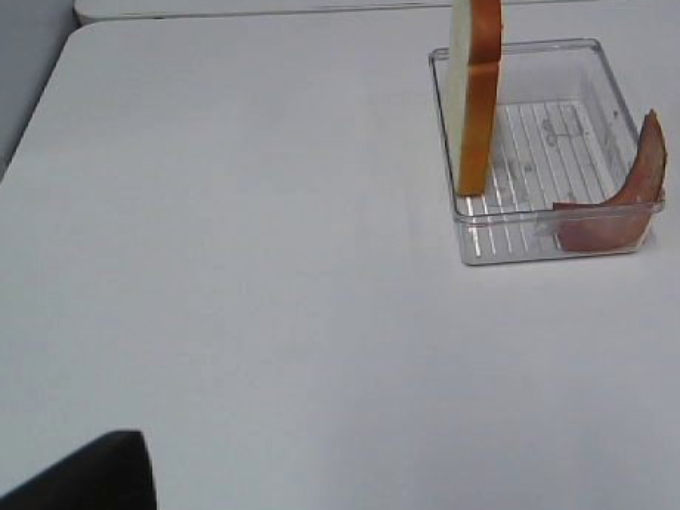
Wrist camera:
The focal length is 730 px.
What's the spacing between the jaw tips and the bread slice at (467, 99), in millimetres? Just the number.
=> 378
